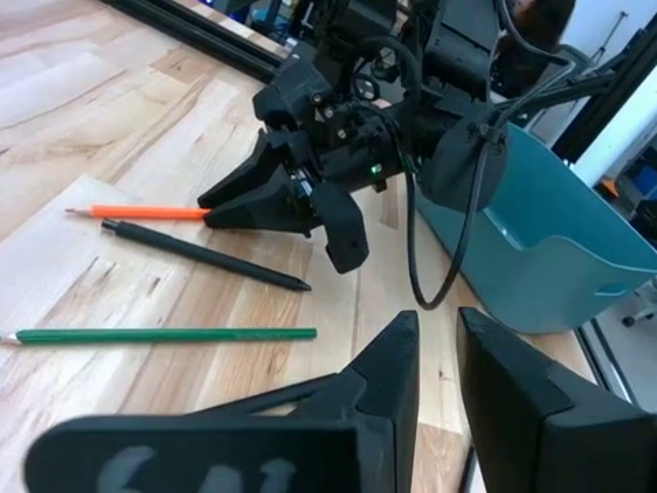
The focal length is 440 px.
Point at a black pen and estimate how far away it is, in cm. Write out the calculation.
Pixel: (126, 230)
Opposite edges: (101, 222), (310, 288)
Size in the image = √((310 - 101)² + (288 - 222)²) = 219 px
Physical size ≈ 14.7 cm
Depth = focal length × physical size / size in the image = 440 × 14.7 / 219 = 29.5 cm
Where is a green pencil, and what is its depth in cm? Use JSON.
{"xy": [41, 336], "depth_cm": 22.1}
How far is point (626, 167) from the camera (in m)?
5.007
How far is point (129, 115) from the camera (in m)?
0.397
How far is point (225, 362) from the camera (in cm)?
26.7
